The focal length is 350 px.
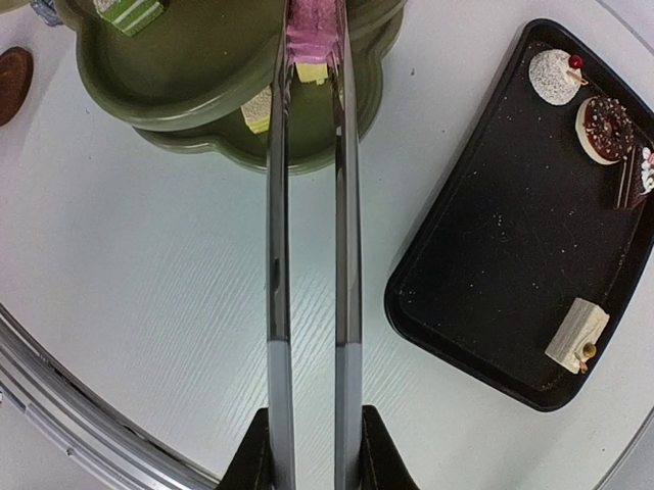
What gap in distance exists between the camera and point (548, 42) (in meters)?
0.265

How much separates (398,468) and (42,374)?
1.483 ft

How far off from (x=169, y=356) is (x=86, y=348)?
0.358 feet

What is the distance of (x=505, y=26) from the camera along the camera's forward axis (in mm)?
272

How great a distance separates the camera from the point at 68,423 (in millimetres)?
313

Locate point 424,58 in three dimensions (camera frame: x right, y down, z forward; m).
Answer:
(0.095, -0.170, 0.280)

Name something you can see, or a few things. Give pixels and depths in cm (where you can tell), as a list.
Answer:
- brown coaster (12, 82)
- white cake (555, 77): 24.6 cm
- chocolate doughnut (605, 114): 24.0 cm
- black tray (491, 265): 28.8 cm
- pink cake (312, 31)
- cream slice (577, 335): 25.7 cm

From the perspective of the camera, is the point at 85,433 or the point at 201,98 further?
the point at 85,433

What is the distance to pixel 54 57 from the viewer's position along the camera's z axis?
11.64 inches

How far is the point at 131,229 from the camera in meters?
0.303

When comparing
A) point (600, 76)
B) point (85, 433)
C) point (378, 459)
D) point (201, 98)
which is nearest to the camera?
point (378, 459)

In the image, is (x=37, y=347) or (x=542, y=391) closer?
(x=542, y=391)

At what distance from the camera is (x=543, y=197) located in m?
0.281

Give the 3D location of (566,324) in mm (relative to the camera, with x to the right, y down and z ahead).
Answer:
(241, 77, 279)

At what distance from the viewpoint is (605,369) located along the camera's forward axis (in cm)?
28.8

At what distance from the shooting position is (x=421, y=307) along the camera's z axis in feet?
0.963

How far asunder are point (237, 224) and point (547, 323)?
30.8 centimetres

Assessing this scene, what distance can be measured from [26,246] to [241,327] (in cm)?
28.3
